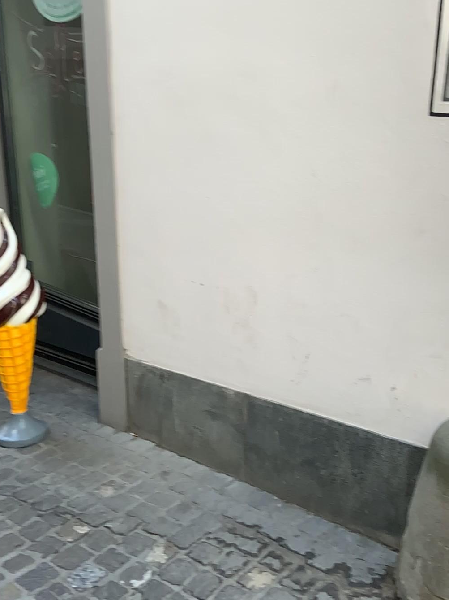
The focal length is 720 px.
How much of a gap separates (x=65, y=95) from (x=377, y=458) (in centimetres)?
281

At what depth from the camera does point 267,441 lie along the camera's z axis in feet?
7.75

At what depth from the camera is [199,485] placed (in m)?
2.49

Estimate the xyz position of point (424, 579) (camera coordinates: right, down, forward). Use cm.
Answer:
(48, 67, 172)

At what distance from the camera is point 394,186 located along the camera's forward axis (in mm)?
1841

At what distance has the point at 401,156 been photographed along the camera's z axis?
5.93 feet

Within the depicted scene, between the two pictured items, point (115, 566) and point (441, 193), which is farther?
point (115, 566)

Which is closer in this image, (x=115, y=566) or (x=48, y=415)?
(x=115, y=566)

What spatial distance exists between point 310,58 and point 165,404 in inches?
54.7

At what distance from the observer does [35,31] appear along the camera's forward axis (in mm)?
3479

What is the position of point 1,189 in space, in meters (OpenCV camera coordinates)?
(-1.15, -0.57, 3.70)

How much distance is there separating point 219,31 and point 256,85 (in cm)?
21

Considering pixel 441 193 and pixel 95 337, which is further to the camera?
pixel 95 337

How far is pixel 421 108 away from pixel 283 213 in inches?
20.6

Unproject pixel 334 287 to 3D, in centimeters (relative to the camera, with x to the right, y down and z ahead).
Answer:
(31, -4, 204)

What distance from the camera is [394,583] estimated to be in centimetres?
191

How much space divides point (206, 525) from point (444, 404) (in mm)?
861

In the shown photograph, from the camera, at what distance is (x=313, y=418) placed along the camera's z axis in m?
2.19

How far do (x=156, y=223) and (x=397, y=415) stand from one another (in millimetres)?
1088

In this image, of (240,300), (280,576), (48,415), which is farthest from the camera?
(48,415)

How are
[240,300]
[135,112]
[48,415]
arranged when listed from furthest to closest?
1. [48,415]
2. [135,112]
3. [240,300]

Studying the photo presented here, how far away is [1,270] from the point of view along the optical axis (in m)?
2.78

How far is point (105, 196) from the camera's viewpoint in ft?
8.78
